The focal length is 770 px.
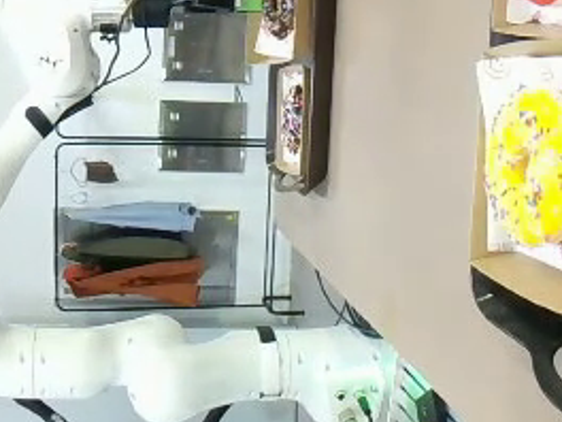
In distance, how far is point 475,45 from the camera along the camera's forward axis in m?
0.584

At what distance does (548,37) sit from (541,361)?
0.614 feet

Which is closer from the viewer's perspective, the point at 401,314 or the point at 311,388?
the point at 401,314

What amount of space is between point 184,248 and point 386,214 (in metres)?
3.695

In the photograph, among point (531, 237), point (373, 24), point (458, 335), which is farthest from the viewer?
point (373, 24)

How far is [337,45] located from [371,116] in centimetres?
16.2

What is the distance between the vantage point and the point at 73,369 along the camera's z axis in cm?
109.9

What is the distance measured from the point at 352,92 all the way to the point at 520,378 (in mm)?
471

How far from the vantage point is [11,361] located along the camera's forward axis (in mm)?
1070

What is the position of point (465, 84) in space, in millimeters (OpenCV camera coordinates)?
(148, -102, 603)

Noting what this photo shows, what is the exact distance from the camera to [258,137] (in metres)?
4.522

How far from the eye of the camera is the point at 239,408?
184.47 inches

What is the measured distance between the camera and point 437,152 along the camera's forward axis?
2.163 feet

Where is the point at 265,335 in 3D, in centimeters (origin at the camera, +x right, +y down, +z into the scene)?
(-2.4, 19.2, 117.9)

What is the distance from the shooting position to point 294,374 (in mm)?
1146

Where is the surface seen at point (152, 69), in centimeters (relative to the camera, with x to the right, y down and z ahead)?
(-73.4, -81.3, 433.6)

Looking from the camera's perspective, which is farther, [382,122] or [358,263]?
[358,263]

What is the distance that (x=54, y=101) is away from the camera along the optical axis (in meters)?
1.027

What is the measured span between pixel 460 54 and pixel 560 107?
0.219 meters

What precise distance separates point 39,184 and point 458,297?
3956 mm

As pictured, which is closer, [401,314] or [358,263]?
[401,314]

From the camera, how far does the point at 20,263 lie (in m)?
4.293

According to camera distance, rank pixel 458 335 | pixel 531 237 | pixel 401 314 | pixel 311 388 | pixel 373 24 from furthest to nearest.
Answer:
pixel 311 388 → pixel 373 24 → pixel 401 314 → pixel 458 335 → pixel 531 237
